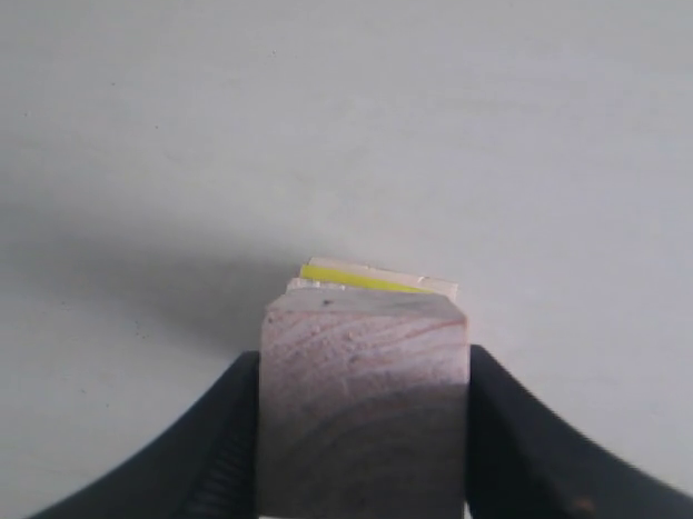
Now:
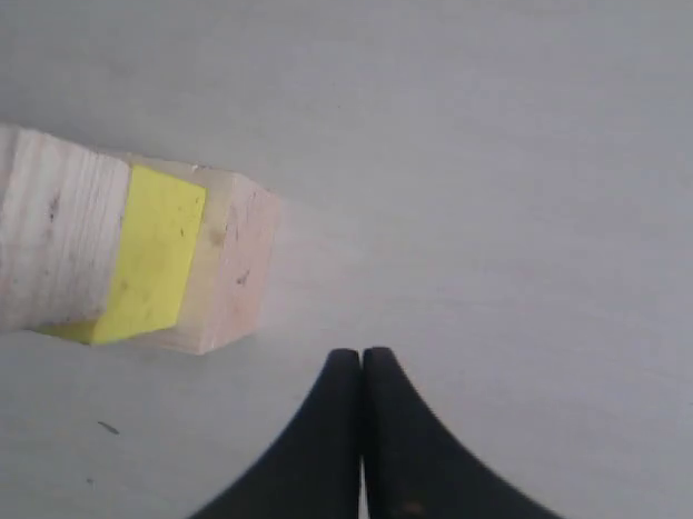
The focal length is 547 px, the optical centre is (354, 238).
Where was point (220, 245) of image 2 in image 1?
hidden
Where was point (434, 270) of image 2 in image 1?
[585, 351]
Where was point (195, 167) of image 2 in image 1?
[421, 278]
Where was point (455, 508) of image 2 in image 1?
on the gripper
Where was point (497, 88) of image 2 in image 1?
[627, 194]
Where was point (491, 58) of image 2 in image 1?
[619, 169]
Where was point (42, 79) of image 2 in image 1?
[235, 194]
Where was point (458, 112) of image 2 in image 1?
[595, 215]
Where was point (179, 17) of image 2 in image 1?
[349, 140]
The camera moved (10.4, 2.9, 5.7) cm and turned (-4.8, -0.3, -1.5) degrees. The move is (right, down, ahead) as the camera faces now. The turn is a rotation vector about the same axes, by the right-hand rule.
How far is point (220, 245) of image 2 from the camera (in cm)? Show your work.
In image 1: hidden, so can't triangulate
Depth ≈ 23.4 cm
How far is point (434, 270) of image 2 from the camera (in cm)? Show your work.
In image 1: (585, 351)
Lens distortion: small
Without the rotation = (585, 351) rotated by (4.8, 0.3, 1.5) degrees = (583, 310)
Parallax in x = 583 - 434 = 149 px
Pixels from centre = 583 - 354 = 229 px
Depth = (focal length * move right - pixels from centre * move ahead) / parallax = (547 * 10.4 - 229 * 5.7) / 149 = (5688.8 - 1305.3) / 149 = 4383.5 / 149 = 29.4 cm
